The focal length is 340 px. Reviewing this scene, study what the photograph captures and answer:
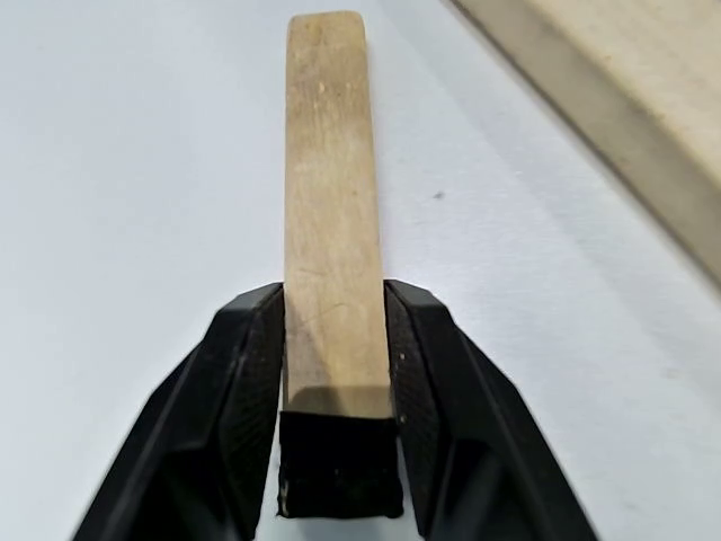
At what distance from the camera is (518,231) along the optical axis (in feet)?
0.32

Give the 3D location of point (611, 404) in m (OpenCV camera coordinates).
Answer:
(0.060, 0.028, 0.081)

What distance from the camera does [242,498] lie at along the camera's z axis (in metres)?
0.06

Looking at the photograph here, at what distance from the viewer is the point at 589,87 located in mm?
89

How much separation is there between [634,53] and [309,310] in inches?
4.01

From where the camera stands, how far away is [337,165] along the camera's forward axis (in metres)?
0.10

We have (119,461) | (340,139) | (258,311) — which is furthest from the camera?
(340,139)

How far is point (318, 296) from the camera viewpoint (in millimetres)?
87

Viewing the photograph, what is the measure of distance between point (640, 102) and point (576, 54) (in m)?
0.02

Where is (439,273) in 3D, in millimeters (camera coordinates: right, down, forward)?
(23, -3, 95)

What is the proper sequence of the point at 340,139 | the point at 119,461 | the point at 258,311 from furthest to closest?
1. the point at 340,139
2. the point at 258,311
3. the point at 119,461

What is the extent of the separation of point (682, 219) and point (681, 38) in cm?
4.6

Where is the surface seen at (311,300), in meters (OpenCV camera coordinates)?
(-0.012, 0.004, 0.087)

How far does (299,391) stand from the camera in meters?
0.08

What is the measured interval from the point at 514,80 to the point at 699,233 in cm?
7.0

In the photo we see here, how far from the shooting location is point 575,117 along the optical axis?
0.10 m

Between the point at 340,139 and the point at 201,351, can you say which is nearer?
the point at 201,351

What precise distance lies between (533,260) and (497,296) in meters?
0.01

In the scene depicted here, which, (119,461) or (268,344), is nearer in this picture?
(119,461)

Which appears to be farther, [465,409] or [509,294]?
[509,294]

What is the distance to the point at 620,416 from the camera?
8.0cm

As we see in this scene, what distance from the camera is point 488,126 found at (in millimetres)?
108

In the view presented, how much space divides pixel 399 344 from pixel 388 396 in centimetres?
1.5
